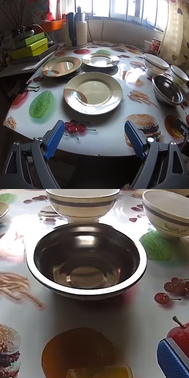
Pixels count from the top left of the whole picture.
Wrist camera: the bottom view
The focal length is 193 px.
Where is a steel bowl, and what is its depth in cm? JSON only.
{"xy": [87, 262], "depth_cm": 24.4}
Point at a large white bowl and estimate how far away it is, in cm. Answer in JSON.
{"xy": [81, 199], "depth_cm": 22.9}
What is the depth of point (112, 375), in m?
0.147
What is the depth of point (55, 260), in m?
0.235
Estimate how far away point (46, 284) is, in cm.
17.0
